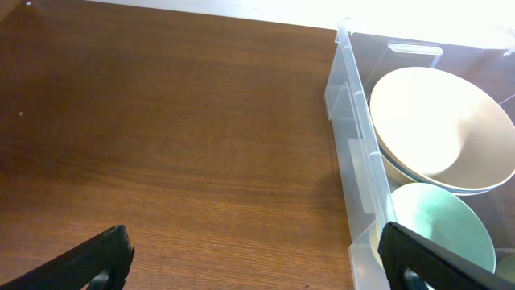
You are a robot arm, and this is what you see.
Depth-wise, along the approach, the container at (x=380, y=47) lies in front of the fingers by 369 mm.
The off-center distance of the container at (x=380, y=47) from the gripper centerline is 193 mm to the right.
